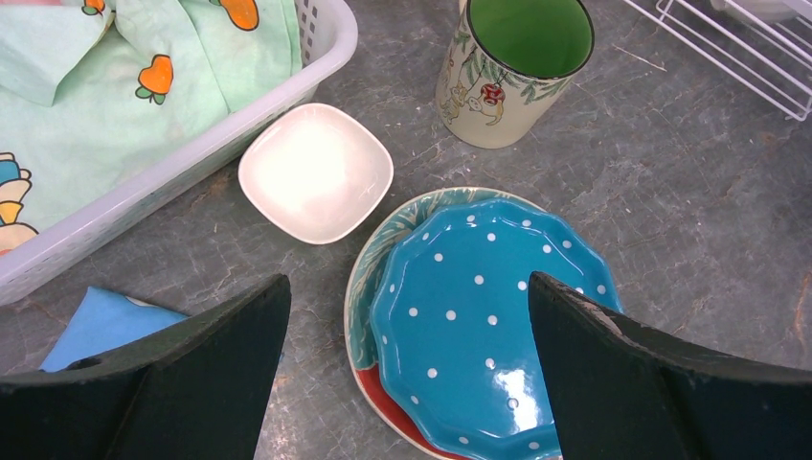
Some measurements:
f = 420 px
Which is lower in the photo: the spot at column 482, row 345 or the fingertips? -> the spot at column 482, row 345
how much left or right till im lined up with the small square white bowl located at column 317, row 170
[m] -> 0.075 m left
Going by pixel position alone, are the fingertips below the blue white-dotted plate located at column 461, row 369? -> no
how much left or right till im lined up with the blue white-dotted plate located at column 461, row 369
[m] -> 0.038 m right
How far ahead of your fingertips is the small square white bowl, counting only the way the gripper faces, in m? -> 0.176 m
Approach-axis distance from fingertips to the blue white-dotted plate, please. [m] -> 0.036 m
